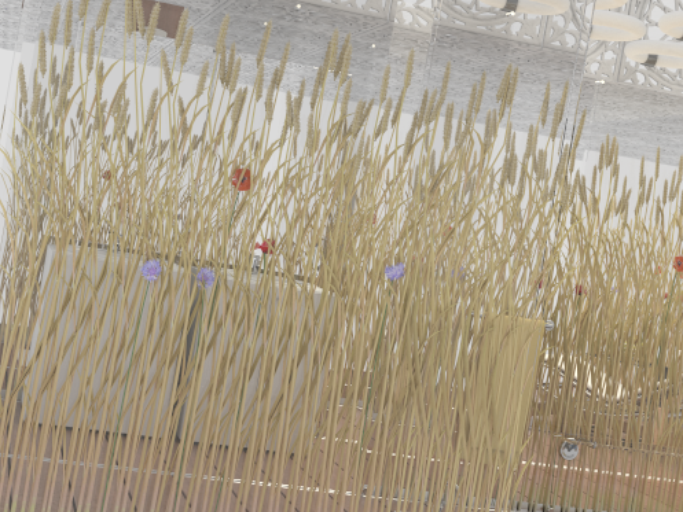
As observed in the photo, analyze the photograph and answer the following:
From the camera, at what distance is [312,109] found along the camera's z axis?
149 inches

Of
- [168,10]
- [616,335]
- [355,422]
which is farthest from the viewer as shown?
[616,335]

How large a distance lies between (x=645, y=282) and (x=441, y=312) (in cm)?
191

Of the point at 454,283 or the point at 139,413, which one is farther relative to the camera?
the point at 454,283

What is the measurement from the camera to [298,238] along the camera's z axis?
379cm

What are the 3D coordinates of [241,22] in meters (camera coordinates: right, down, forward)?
(-0.31, -0.71, 3.70)

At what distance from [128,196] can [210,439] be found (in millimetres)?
788

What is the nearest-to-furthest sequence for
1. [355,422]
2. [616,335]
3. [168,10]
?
[168,10]
[355,422]
[616,335]

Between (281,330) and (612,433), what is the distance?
7.56 feet

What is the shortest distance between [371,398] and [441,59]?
1.10m

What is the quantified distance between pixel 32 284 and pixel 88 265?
0.57ft

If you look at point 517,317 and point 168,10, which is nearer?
point 168,10

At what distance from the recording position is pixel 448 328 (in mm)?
3945

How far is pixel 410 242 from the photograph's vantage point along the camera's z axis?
12.8 feet

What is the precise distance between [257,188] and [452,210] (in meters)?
0.64

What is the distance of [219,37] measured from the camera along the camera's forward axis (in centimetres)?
368

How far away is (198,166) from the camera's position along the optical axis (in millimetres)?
3690

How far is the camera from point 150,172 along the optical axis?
3.65 m

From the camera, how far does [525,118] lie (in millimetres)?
3969

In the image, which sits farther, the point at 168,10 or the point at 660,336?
the point at 660,336

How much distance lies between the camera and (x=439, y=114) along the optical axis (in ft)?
12.8

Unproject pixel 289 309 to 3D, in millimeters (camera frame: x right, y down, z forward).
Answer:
(-163, 166, 3798)

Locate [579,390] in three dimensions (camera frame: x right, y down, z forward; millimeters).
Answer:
(1057, 598, 5472)
